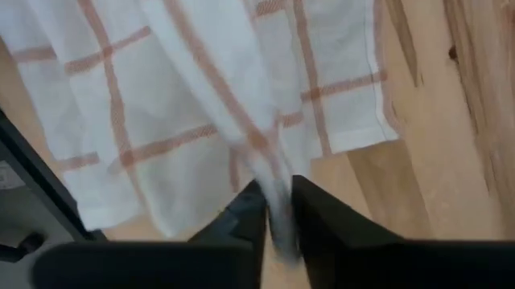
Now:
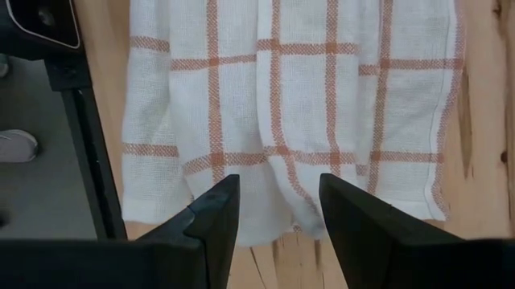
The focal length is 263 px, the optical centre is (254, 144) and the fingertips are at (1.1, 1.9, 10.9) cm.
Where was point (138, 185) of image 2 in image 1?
[87, 195]
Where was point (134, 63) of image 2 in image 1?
[29, 80]
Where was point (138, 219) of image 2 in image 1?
[100, 225]
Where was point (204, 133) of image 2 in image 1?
[111, 135]
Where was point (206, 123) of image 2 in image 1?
[110, 124]
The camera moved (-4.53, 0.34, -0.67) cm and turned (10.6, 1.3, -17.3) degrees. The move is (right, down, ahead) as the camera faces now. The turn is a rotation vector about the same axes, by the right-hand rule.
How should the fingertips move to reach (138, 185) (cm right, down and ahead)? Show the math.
In image 1: (87, 195)
Lens distortion: small
Without the rotation = (87, 195) rotated by (-10.6, -1.3, 17.3) degrees = (57, 191)
Shift in x = 57 - 138 = -81 px
Pixels from centre = 57 - 254 = -197 px
Depth = (focal length × move right - pixels from centre × move ahead) / shift = (263 × (-4.53) - (-197) × (-0.67)) / (-81) = (-1191.39 - 131.99) / (-81) = -1323.38 / (-81) = 16.3 cm
Right of the camera = (x - centre x) × depth / focal length = (138 - 254) × 16.3 / 263 = -7.2 cm
Down from the camera = (y - centre y) × depth / focal length = (185 - 144) × 16.3 / 263 = 2.5 cm
From the fingertips = (right, down, depth) - fingertips = (-7.2, 2.5, 16.3) - (1.1, 1.9, 10.9) = (-8.3, 0.6, 5.4) cm
Between the fingers? no
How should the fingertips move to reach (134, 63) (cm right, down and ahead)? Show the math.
In image 1: (29, 80)
Lens distortion: small
Without the rotation = (29, 80) rotated by (-10.6, -1.3, 17.3) degrees = (51, 66)
Shift in x = 51 - 134 = -83 px
Pixels from centre = 51 - 254 = -203 px
Depth = (focal length × move right - pixels from centre × move ahead) / shift = (263 × (-4.53) - (-203) × (-0.67)) / (-83) = (-1191.39 - 136.01) / (-83) = -1327.4 / (-83) = 16.0 cm
Right of the camera = (x - centre x) × depth / focal length = (134 - 254) × 16.0 / 263 = -7.3 cm
Down from the camera = (y - centre y) × depth / focal length = (63 - 144) × 16.0 / 263 = -4.9 cm
From the fingertips = (right, down, depth) - fingertips = (-7.3, -4.9, 16.0) - (1.1, 1.9, 10.9) = (-8.4, -6.8, 5.1) cm
Between the fingers? no
